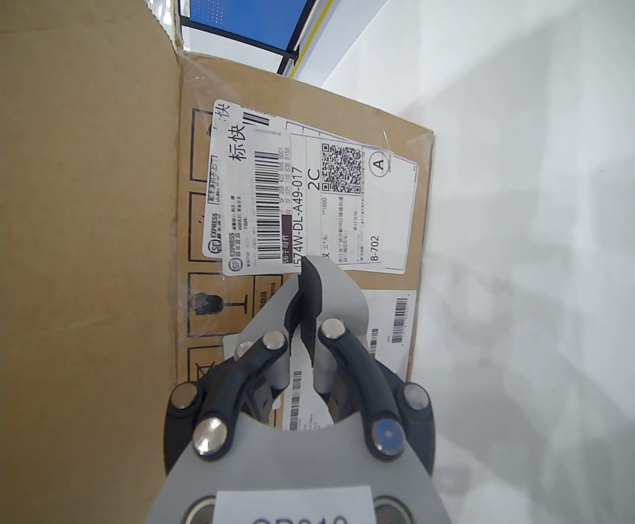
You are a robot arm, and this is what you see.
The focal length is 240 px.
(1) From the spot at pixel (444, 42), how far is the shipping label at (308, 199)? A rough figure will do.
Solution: 6 inches.
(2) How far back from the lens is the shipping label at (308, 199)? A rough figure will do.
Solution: 5 inches.
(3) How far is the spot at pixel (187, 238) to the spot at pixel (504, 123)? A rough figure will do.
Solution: 7 inches.
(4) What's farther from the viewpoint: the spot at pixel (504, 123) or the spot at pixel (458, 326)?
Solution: The spot at pixel (458, 326).
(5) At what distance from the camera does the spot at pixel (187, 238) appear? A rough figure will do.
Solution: 5 inches.
